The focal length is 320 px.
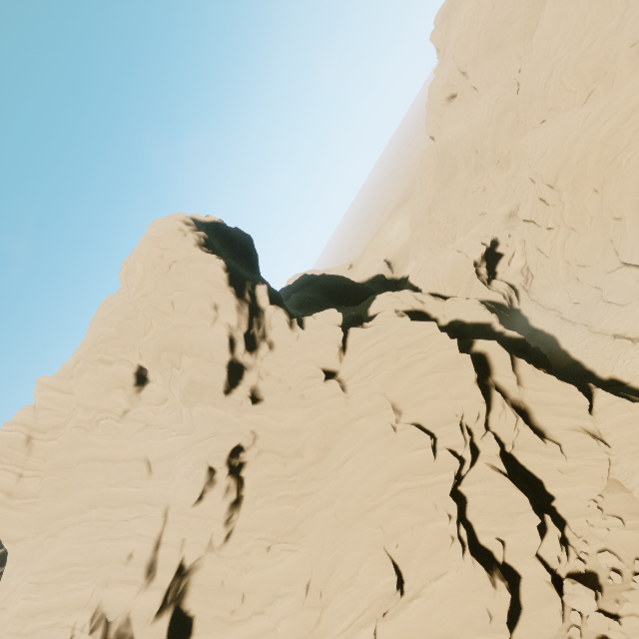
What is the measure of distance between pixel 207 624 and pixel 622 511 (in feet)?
91.2

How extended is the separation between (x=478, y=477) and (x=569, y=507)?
5.59 metres

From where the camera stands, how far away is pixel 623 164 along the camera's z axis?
1110 inches

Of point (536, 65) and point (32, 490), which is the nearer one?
point (32, 490)

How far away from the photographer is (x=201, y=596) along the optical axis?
23141 millimetres

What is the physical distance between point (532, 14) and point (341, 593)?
86.8m

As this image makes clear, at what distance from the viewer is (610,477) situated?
62.7 ft

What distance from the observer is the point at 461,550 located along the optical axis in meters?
16.4

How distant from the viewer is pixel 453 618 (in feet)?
50.7

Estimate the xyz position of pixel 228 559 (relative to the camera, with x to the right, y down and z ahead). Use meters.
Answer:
(-6.77, 17.80, 23.69)

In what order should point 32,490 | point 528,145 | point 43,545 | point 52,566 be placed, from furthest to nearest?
1. point 528,145
2. point 32,490
3. point 43,545
4. point 52,566

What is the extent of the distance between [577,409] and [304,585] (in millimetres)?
21791

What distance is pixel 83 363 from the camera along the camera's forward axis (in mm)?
29453

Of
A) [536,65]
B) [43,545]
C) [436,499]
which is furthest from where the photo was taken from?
[536,65]

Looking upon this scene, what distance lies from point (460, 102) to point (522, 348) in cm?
6728

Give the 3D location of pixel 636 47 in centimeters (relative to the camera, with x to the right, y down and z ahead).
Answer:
(4276, -3670, 4309)

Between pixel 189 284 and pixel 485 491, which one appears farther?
pixel 189 284

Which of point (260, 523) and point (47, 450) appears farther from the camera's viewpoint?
point (47, 450)

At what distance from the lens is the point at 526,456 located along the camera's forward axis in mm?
20031

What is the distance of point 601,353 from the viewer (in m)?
30.5

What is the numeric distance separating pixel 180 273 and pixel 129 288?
942cm

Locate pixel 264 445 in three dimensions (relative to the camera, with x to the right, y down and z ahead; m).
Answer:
(-4.35, 9.93, 25.11)

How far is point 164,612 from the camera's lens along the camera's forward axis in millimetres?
22047
